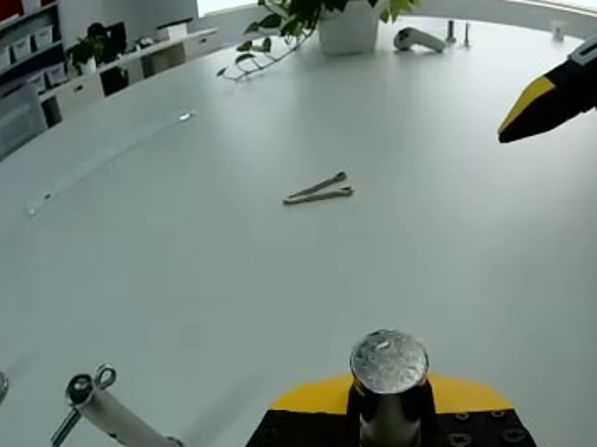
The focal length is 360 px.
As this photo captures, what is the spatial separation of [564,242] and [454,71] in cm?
46.9

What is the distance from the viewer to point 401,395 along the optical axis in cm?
7.7

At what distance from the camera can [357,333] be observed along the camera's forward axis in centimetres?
16.4

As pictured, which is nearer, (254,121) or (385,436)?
(385,436)

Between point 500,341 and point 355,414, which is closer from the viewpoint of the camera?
point 355,414

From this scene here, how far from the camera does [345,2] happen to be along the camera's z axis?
0.61 metres

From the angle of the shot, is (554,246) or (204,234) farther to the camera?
(204,234)

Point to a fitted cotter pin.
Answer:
[79, 400]

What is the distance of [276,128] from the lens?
0.40 m

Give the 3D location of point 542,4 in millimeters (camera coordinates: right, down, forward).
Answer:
(1362, -1353, 1451)

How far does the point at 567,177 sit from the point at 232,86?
1.868ft

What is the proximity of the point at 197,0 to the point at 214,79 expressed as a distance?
12.275 feet

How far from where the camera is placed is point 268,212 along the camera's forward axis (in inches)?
10.33

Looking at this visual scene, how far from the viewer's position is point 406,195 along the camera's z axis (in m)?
0.25

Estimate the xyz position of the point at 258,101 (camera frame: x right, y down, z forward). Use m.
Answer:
(-0.066, -0.180, 0.511)

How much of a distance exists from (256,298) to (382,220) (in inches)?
3.83

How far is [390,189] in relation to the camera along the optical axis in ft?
0.86

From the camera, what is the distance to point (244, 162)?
0.34 m
